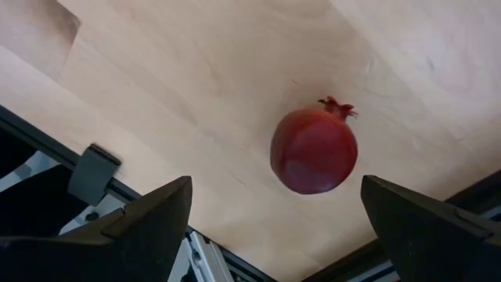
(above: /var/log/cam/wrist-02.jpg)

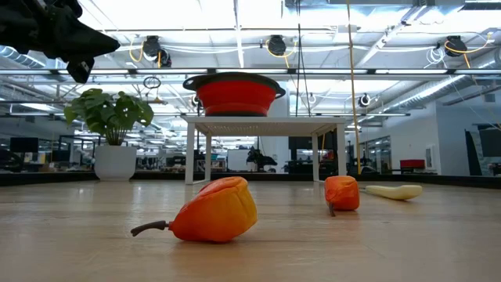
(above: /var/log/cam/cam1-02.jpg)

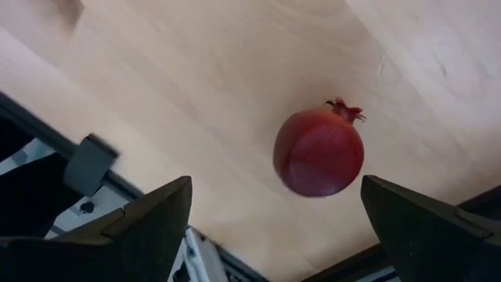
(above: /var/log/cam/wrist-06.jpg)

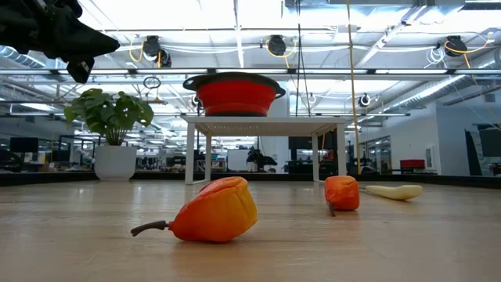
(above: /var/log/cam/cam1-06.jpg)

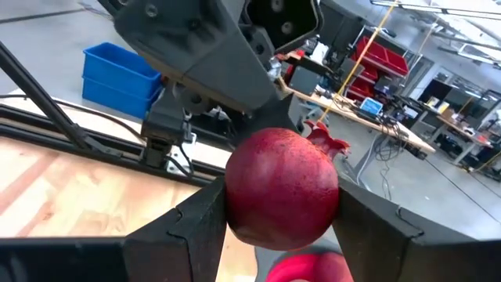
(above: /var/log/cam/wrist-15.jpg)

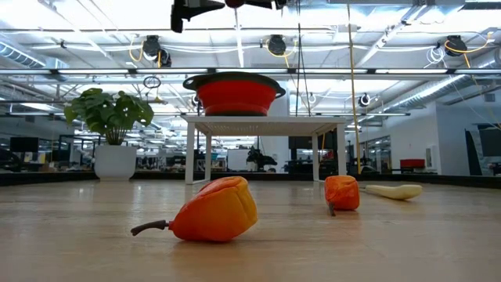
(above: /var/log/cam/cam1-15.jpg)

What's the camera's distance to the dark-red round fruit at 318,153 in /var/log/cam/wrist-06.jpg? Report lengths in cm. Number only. 12.0
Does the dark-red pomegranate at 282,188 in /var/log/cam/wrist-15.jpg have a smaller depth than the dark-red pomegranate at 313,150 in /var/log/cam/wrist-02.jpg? Yep.
